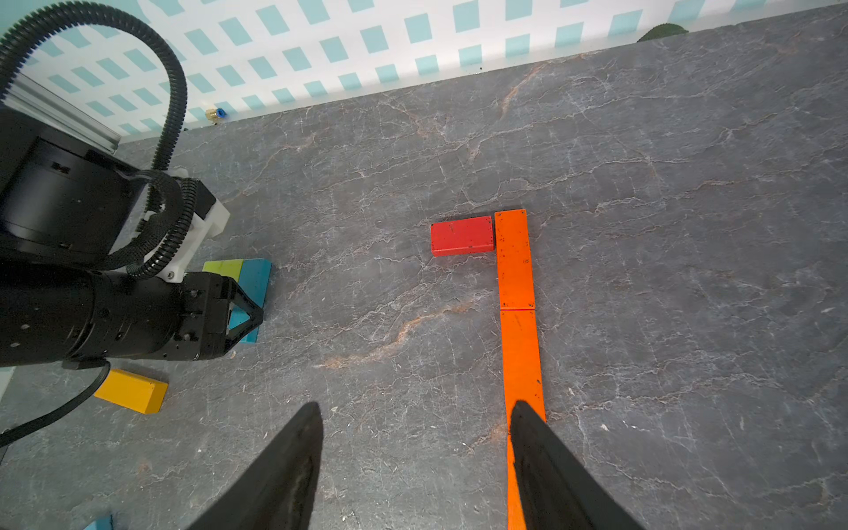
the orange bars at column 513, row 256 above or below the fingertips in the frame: Above.
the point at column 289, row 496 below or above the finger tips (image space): Below.
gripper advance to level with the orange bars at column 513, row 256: 18 cm.
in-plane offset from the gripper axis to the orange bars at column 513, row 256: Right by 9 cm, then down by 3 cm.
